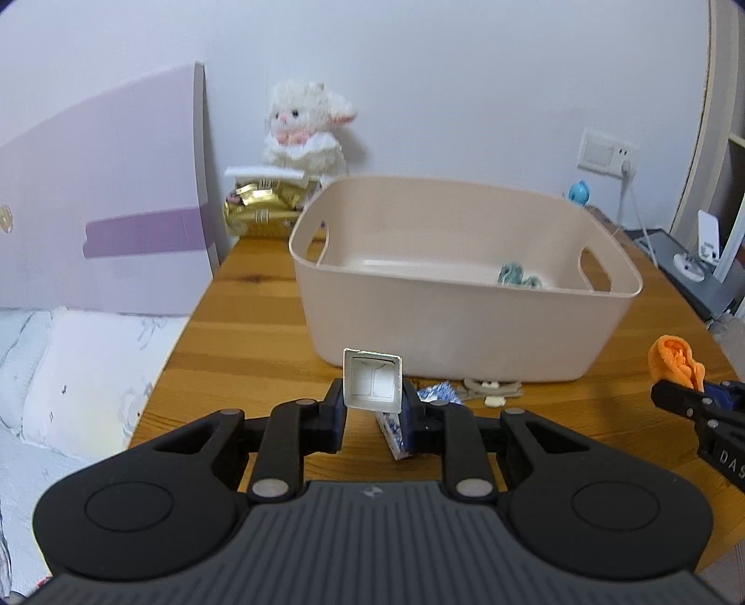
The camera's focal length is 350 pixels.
the small white box grip opening ... 2.4 cm
the wooden table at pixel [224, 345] depth value ... 33.3 cm
estimated depth of the beige tub ... 24.4 cm
